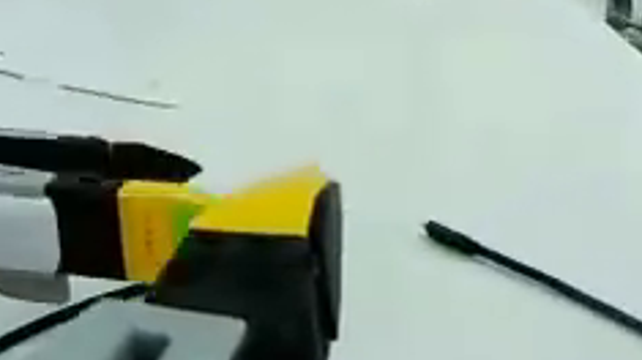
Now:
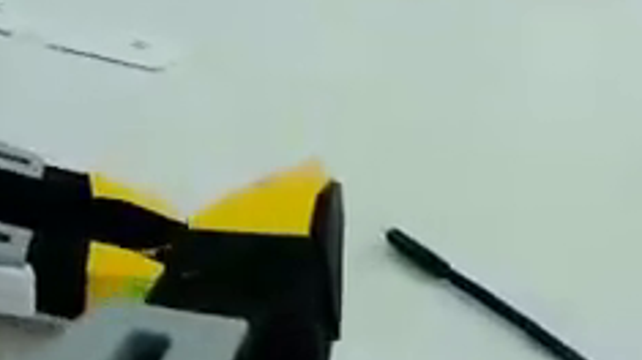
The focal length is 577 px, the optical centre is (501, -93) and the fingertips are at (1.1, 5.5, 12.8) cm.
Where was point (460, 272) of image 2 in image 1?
[492, 250]
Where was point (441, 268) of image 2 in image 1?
[472, 247]
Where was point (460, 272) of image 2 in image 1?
[492, 250]
